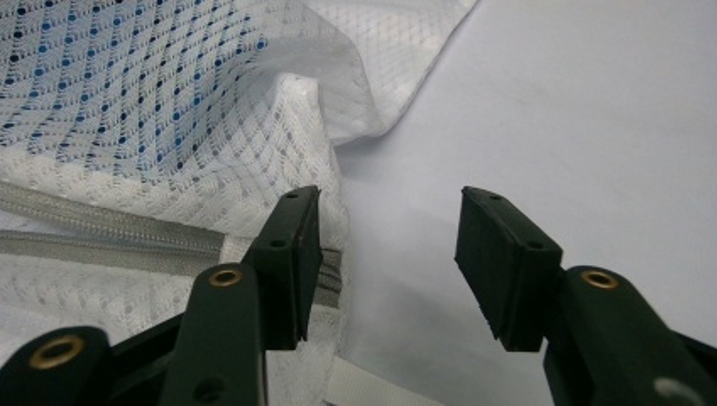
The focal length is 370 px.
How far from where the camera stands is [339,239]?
0.11 m

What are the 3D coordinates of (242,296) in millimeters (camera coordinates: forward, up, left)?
(62, -16, 19)

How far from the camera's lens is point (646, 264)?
0.12m

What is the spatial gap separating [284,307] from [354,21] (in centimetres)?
21.0

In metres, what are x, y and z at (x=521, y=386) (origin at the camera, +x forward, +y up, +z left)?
(0.101, -0.051, -0.046)

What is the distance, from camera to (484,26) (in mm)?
223

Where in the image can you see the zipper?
[109,230]

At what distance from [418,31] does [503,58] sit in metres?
0.05

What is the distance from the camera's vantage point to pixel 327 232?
0.10 metres

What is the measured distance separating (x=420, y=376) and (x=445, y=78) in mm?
146

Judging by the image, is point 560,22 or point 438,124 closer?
point 438,124

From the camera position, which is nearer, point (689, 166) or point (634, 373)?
point (634, 373)

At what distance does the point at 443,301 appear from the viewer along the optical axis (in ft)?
0.38

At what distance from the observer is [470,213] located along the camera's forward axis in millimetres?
90

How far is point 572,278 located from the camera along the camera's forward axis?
6.7 centimetres

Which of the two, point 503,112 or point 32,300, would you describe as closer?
point 32,300

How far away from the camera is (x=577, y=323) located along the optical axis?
60 millimetres

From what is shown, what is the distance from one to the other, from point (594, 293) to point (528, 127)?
0.12 m
